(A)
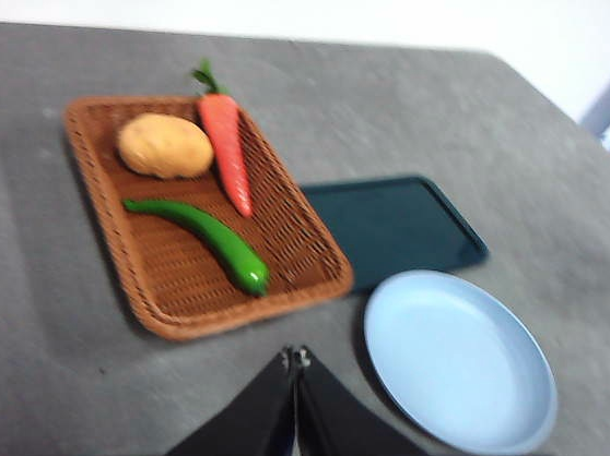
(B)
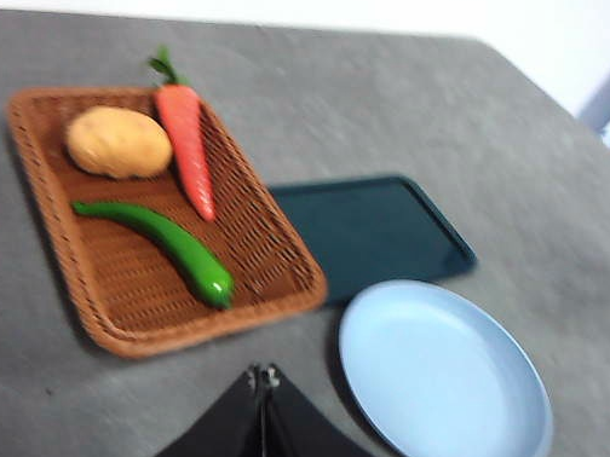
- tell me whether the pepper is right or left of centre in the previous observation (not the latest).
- Left
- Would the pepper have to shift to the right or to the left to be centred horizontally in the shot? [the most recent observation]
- Right
